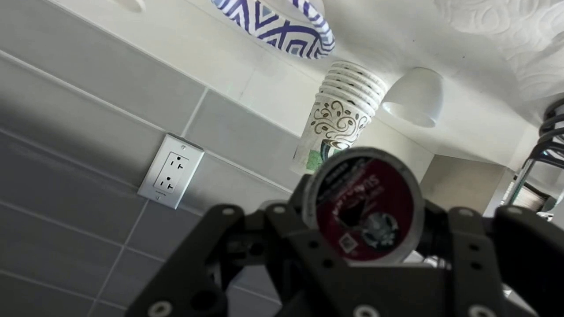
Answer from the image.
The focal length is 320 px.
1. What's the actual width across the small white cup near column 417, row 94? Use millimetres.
Around 55 millimetres across.
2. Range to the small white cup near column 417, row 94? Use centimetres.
The depth is 33.5 centimetres.
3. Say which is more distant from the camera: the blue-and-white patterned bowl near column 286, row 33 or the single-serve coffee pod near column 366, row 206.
The blue-and-white patterned bowl is farther.
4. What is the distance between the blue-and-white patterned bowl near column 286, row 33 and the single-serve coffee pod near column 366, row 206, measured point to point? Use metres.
roughly 0.294 metres
